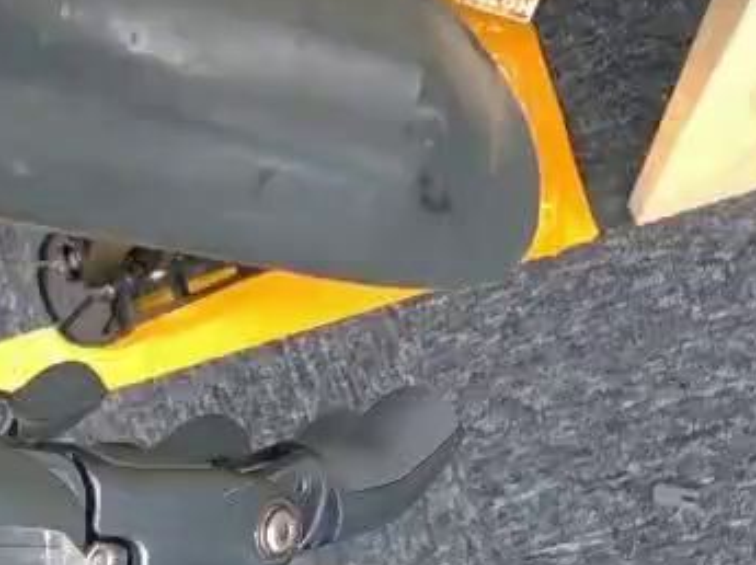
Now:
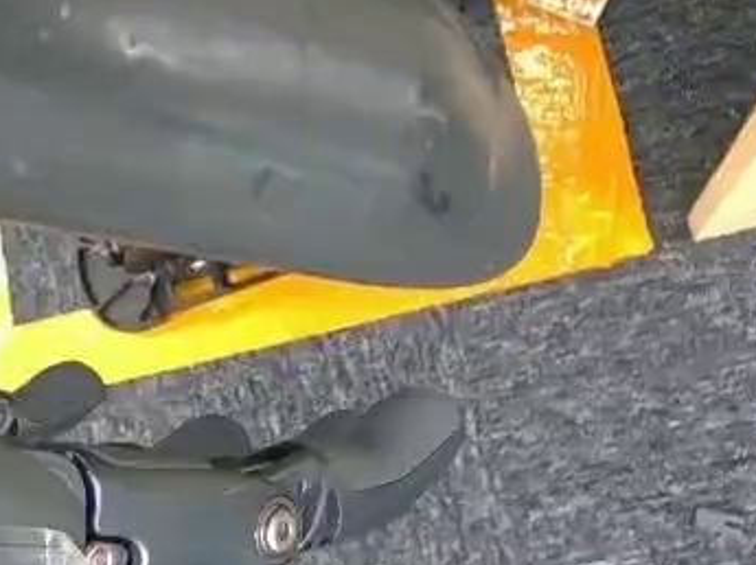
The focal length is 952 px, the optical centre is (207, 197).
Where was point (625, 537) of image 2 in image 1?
[587, 518]
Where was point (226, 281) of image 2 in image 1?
[185, 291]
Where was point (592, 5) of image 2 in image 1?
[526, 3]
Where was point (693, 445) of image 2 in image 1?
[647, 424]
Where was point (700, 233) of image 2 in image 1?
[640, 217]
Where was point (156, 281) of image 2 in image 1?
[116, 295]
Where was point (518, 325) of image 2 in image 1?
[472, 317]
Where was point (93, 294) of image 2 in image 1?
[54, 311]
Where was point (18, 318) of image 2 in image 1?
out of view
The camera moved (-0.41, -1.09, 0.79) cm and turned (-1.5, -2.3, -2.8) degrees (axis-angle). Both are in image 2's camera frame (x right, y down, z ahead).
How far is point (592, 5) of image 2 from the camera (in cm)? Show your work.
Same point in image 1: (526, 3)
Lens distortion: small
With the camera's turn undone = (526, 3) rotated by (1.5, 2.3, 2.8) degrees = (581, -9)
Shift in y = -9 - 5 = -14 px
Pixels from centre = -9 - 197 = -206 px
Depth = (focal length × move down - pixels from centre × move ahead) / shift = (952 × (-1.09) - (-206) × 0.79) / (-14) = (-1037.68 - (-162.74)) / (-14) = -874.94 / (-14) = 62.5 cm
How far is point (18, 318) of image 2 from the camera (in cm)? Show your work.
Same point in image 1: out of view, so can't triangulate
Depth ≈ 74.7 cm
